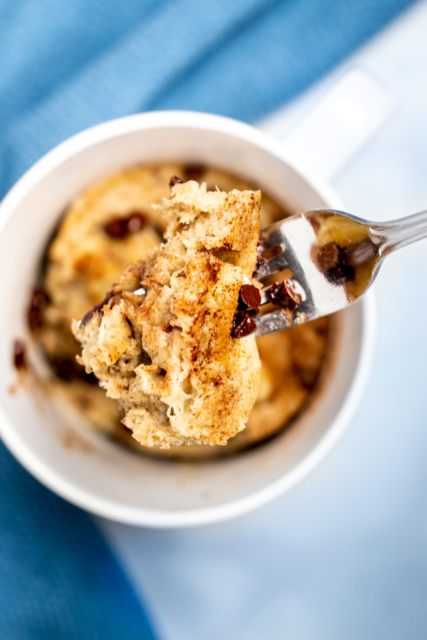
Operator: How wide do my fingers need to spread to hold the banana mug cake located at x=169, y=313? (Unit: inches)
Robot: About 2.7 inches, judging by the image.
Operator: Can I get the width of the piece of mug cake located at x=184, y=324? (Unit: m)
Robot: It measures about 0.036 metres.
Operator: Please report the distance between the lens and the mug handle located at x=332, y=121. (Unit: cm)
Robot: Around 25.1 centimetres.
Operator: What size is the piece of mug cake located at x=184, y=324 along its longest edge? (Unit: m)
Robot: 0.058 metres, roughly.
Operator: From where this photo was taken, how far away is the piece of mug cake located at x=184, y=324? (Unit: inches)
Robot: That's 7.8 inches.
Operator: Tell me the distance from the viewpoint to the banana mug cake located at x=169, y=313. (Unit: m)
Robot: Roughly 0.204 metres from the viewpoint.
